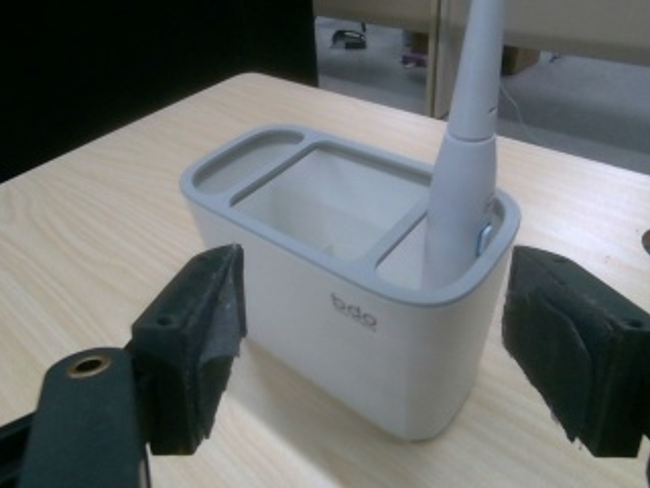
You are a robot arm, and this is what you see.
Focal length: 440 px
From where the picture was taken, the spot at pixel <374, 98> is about 181.5 cm away.
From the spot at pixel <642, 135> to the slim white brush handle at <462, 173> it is 170.3 cm.
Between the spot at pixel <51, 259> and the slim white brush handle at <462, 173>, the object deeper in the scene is the spot at pixel <51, 259>.
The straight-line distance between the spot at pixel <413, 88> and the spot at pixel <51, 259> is 175.7 cm.
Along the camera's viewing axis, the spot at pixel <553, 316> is 8.0 cm out.
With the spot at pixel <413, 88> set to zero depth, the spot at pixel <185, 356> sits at -179.5 cm.
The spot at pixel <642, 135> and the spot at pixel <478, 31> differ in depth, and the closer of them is the spot at pixel <478, 31>.
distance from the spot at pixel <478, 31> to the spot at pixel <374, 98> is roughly 178.1 cm
